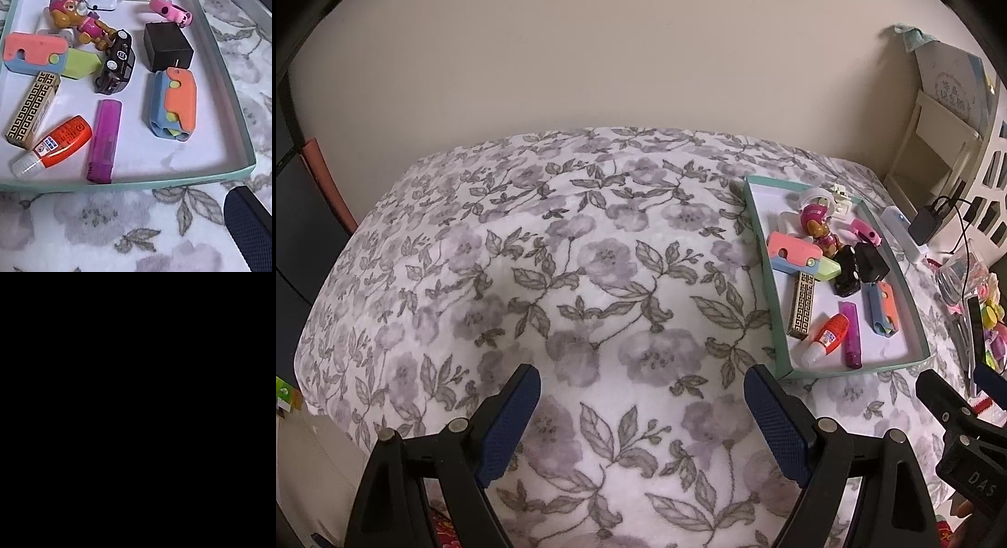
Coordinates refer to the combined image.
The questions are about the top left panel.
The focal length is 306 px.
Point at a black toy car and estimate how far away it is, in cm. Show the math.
Location: (117, 62)
Opposite edges: (104, 58), (133, 70)
Size in pixels = sqrt((133 - 104)^2 + (70 - 58)^2) = 31 px
True size ≈ 3.0 cm
Distance = focal length * true size / size in pixels = 306 * 3.0 / 31 = 29.6 cm
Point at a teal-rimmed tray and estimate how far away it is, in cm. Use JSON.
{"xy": [221, 66], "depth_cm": 29.3}
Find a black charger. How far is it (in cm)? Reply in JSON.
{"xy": [167, 47], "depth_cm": 29.9}
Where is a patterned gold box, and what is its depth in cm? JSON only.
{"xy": [34, 109], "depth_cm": 27.5}
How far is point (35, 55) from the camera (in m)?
0.303
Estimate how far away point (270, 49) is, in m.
0.343
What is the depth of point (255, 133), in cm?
27.3
